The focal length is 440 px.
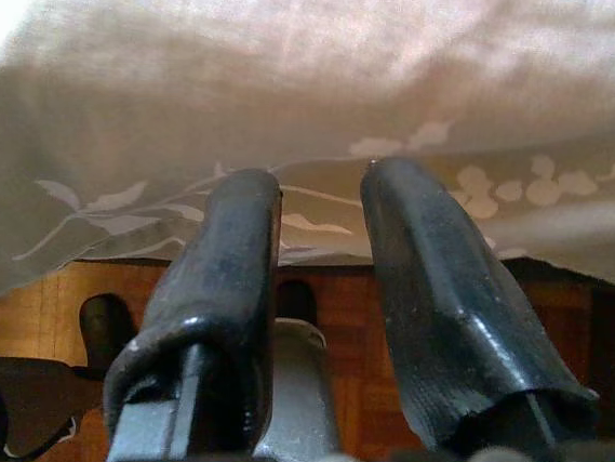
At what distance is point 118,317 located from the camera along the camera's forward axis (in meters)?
0.672

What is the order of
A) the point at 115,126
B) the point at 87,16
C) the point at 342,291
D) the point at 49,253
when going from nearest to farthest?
the point at 87,16 → the point at 115,126 → the point at 49,253 → the point at 342,291

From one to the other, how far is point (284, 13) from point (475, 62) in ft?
0.179

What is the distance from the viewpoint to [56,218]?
200 mm

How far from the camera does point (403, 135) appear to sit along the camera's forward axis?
14.0 centimetres

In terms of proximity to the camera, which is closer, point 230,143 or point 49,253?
point 230,143

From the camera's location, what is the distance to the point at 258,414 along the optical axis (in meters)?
0.066

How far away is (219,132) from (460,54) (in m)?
0.078

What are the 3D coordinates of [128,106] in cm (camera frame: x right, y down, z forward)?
(-5.7, -4.0, 13.9)

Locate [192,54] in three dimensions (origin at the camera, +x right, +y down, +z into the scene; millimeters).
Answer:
(-32, -50, 124)

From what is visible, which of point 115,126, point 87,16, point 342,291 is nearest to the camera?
point 87,16

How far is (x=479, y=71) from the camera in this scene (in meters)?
0.122

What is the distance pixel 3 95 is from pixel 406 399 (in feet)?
0.485

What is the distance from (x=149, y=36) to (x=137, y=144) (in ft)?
0.144

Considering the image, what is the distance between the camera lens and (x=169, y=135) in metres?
0.148

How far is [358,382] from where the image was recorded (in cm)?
69.4

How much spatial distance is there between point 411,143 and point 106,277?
0.649 meters

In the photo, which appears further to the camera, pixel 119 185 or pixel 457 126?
pixel 119 185

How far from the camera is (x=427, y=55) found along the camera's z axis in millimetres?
121

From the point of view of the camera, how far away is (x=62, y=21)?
4.60 inches

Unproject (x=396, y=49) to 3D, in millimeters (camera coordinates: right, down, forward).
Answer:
(25, -51, 121)

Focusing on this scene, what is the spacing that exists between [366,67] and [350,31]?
0.011 meters

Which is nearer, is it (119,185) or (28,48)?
(28,48)
